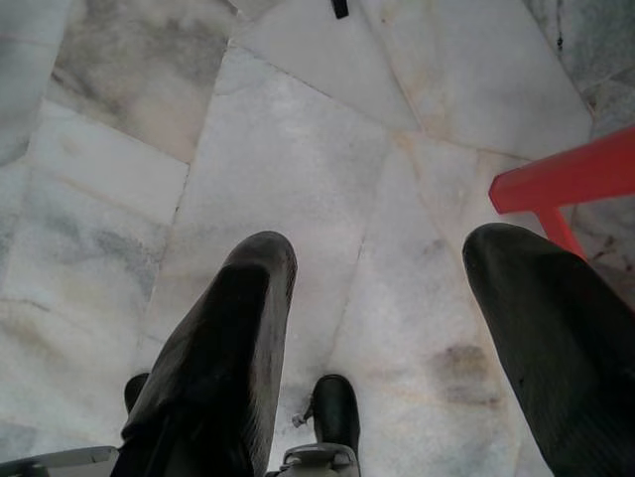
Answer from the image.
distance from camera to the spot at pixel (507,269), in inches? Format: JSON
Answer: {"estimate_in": 3.2}
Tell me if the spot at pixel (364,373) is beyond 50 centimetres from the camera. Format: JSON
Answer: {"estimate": true}
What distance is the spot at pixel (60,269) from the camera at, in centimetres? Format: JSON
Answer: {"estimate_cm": 70.1}
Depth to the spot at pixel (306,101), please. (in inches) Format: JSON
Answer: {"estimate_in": 27.3}
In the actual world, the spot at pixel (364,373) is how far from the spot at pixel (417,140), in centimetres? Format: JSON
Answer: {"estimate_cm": 39.4}
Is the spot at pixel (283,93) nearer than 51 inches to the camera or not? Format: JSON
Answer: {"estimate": true}
